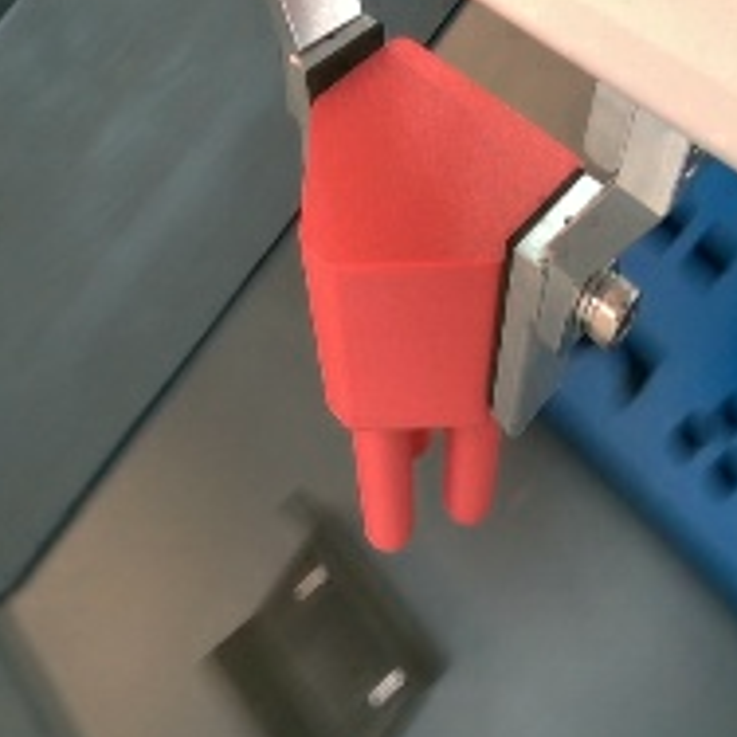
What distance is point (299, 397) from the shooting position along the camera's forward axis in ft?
1.549

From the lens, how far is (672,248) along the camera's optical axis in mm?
385

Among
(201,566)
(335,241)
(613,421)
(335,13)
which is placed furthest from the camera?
(201,566)

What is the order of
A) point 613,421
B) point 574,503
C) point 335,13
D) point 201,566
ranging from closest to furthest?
point 335,13
point 613,421
point 574,503
point 201,566

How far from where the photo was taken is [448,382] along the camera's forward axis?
12.8 cm

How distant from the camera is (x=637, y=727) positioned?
0.370 meters

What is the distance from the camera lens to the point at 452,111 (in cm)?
13.2

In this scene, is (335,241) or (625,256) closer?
(335,241)

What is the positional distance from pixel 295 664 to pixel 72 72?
1.129 ft

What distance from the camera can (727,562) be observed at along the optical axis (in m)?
0.336

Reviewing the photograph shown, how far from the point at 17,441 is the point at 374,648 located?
291 mm

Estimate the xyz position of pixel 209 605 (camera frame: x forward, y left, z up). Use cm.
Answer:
(45.0, 11.7, -13.2)

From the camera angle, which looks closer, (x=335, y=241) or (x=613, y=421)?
(x=335, y=241)

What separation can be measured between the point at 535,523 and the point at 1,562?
0.405 meters

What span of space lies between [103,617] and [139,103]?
0.942ft

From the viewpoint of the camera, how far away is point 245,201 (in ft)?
1.604

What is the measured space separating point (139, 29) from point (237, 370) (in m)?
0.194

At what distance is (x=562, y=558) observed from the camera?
40.3 centimetres

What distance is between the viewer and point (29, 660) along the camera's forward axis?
472 mm

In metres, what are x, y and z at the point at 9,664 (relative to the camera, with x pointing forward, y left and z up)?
(0.465, 0.271, -0.169)

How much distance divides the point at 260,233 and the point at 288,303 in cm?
4.8

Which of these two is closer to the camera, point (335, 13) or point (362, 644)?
point (335, 13)

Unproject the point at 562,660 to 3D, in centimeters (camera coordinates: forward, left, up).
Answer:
(38.8, -12.8, -14.4)
